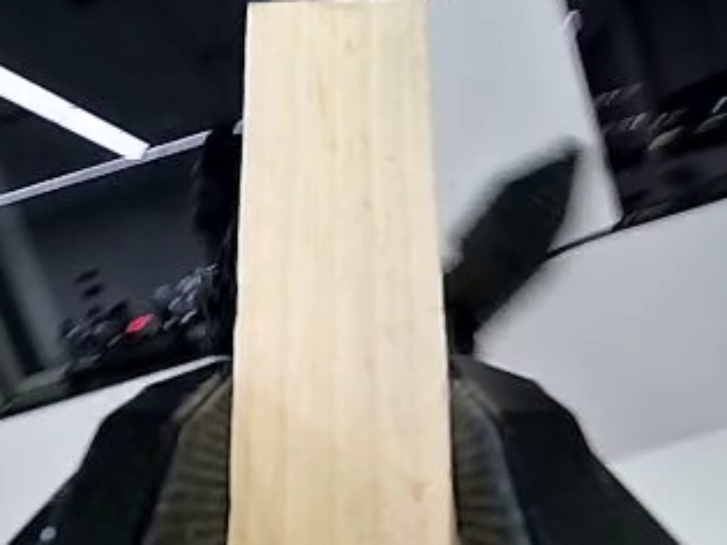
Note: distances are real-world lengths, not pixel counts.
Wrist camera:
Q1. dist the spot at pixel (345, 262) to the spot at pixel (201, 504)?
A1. 1.5 inches.

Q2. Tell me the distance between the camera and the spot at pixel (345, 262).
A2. 3.7 inches.

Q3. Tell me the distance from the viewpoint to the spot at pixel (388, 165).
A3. 4.0 inches.

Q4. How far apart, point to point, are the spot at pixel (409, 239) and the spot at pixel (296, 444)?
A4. 1.2 inches.

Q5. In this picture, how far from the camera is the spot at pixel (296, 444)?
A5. 3.3 inches.

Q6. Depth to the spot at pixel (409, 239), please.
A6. 3.8 inches.

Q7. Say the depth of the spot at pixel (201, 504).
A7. 2.9 inches.

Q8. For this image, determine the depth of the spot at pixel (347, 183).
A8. 3.9 inches.

